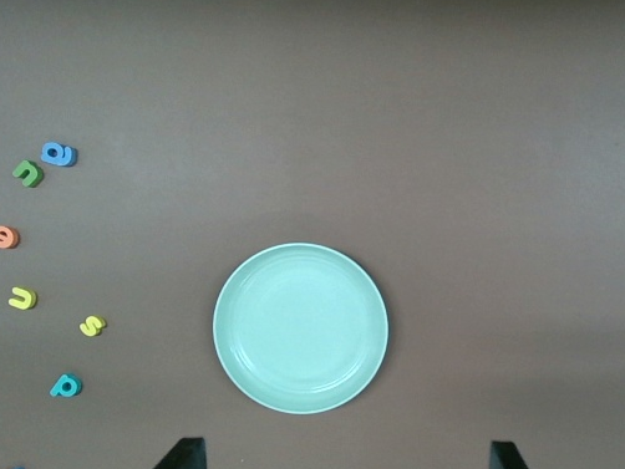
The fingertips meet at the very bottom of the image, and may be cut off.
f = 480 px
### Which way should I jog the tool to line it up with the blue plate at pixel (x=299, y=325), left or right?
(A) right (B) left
(B)

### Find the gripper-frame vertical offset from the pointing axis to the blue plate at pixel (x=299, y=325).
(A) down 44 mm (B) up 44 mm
(A)

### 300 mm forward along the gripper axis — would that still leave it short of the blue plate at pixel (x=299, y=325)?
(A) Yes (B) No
(A)

